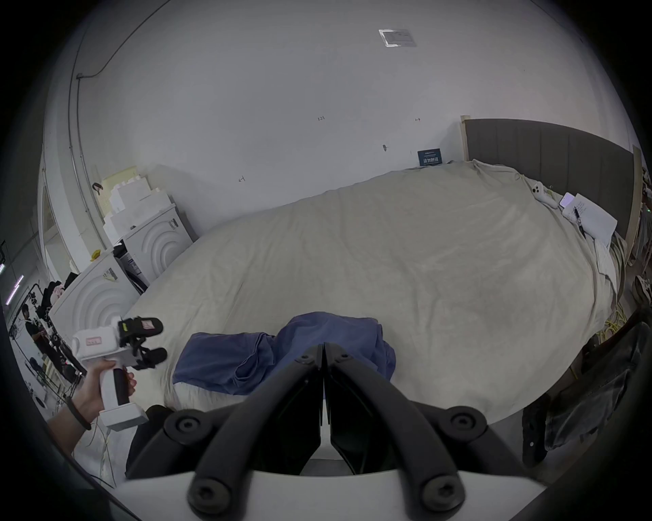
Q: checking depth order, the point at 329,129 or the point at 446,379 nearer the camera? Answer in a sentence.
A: Of the point at 329,129 and the point at 446,379, the one in front from the camera's view is the point at 446,379.
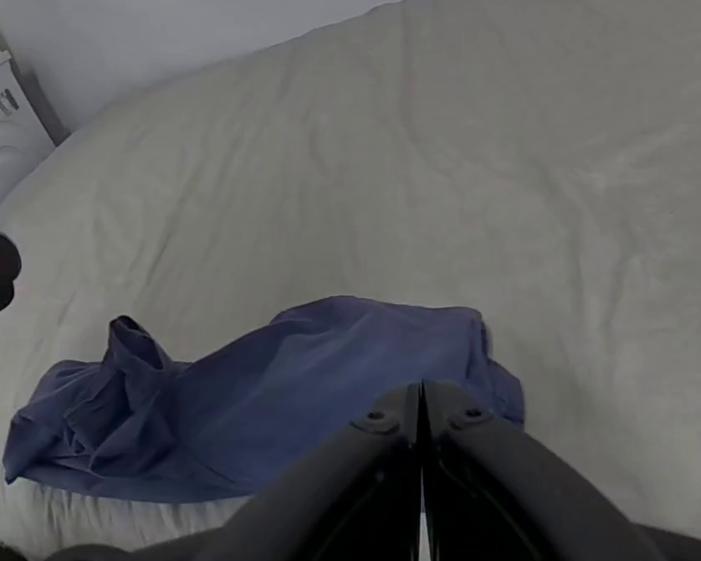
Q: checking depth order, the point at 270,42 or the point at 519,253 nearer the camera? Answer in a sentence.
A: Of the point at 270,42 and the point at 519,253, the one in front from the camera's view is the point at 519,253.
